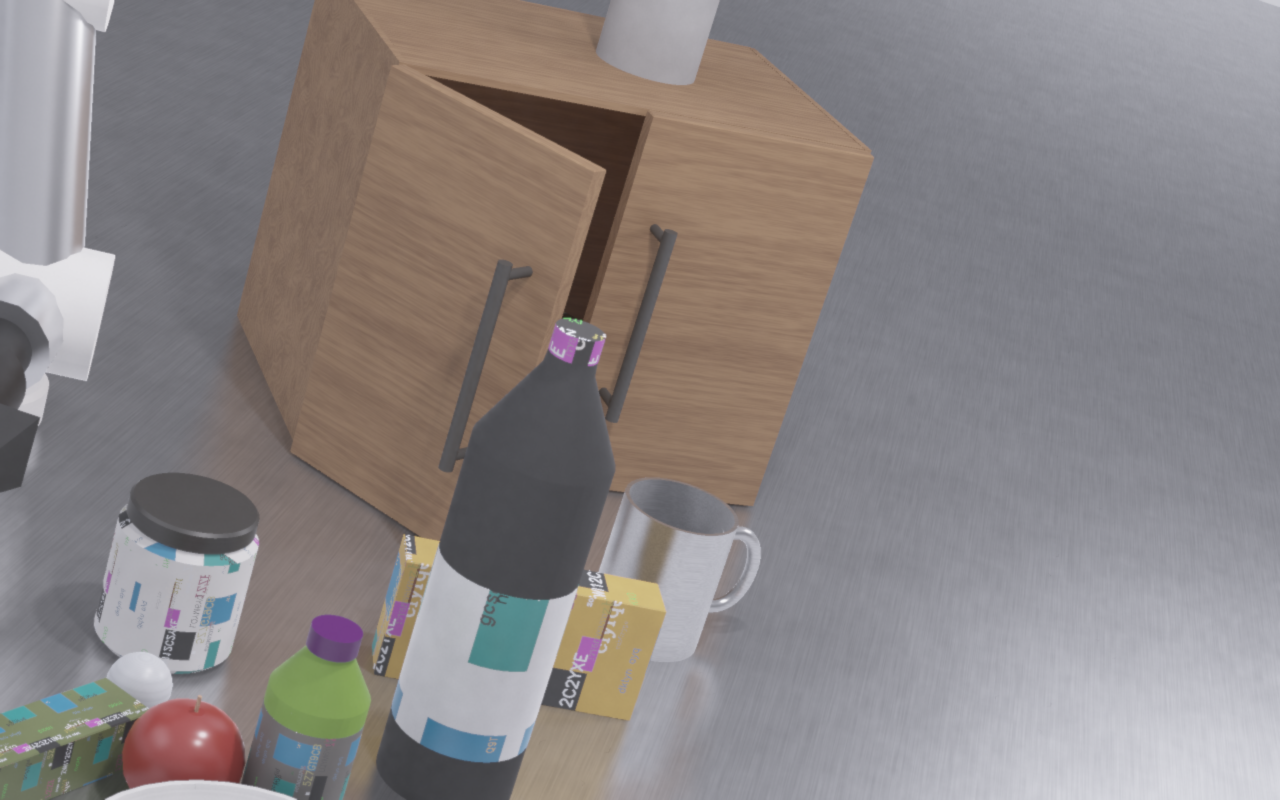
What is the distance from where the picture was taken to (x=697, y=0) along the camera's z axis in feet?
6.114

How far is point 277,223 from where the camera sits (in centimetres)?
195.9

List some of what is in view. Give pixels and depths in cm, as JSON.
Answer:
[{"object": "mug", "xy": [678, 555], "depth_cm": 165.3}, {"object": "bottle", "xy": [312, 716], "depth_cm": 130.9}]

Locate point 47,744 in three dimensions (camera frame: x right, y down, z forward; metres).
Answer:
(-0.331, 0.192, 1.307)

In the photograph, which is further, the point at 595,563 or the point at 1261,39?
the point at 1261,39

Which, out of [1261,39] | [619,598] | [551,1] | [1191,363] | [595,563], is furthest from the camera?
[1261,39]

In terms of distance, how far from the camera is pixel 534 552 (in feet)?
4.471

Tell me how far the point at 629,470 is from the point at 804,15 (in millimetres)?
2121

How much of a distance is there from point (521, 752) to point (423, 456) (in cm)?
35.6

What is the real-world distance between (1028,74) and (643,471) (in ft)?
7.429

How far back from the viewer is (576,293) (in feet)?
7.037

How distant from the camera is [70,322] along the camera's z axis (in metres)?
1.509

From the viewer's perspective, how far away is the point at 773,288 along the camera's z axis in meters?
1.893

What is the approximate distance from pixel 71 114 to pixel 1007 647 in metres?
0.852

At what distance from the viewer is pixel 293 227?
191.4 cm

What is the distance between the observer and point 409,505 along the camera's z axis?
69.07 inches

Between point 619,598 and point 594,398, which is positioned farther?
point 619,598

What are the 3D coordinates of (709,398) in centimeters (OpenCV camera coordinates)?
(5.7, -0.1, 192.1)
